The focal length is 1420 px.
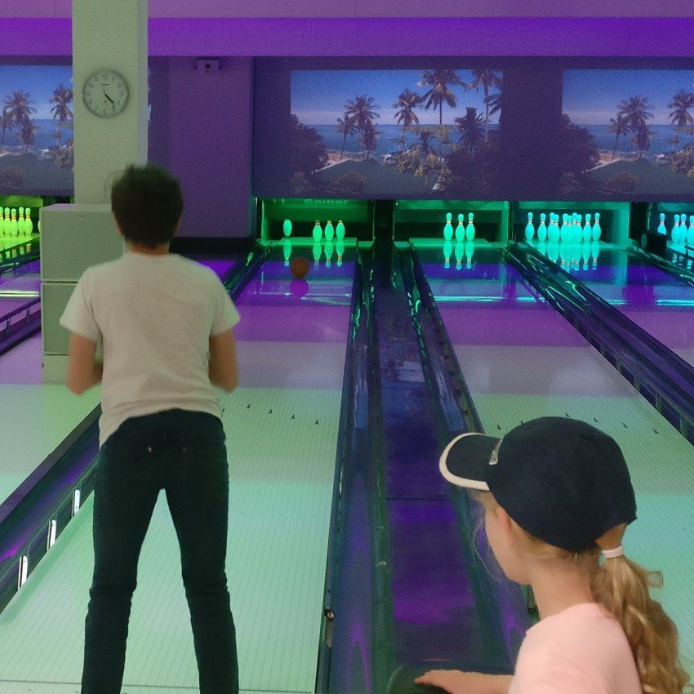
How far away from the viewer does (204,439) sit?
271 cm

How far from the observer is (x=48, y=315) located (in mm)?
7212

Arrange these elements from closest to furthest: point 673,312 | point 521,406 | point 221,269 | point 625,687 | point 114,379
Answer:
point 625,687, point 114,379, point 521,406, point 673,312, point 221,269

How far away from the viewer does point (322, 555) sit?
14.4 ft

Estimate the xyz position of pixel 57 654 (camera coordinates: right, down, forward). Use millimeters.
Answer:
(-716, 763, 3456)

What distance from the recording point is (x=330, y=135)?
14.6 meters

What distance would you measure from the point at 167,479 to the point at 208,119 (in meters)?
11.7

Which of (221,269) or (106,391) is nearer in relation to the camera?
(106,391)

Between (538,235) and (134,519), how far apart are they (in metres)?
13.1

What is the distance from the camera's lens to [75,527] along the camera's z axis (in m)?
4.68

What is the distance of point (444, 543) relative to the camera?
15.8ft

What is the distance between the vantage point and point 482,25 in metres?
12.1

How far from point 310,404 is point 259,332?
8.29 feet

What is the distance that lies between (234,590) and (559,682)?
107 inches

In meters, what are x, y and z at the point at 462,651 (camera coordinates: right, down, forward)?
(0.30, 0.81, 3.83)

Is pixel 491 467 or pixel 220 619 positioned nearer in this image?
pixel 491 467

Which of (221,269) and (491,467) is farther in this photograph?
(221,269)

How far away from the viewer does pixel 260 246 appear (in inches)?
581

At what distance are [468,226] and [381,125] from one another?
4.81ft

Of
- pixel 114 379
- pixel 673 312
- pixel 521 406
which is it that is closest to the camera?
pixel 114 379

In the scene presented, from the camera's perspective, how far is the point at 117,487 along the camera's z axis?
105 inches

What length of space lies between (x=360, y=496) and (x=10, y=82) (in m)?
10.3

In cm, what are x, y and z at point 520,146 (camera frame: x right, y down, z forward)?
(173, -201, 1471)
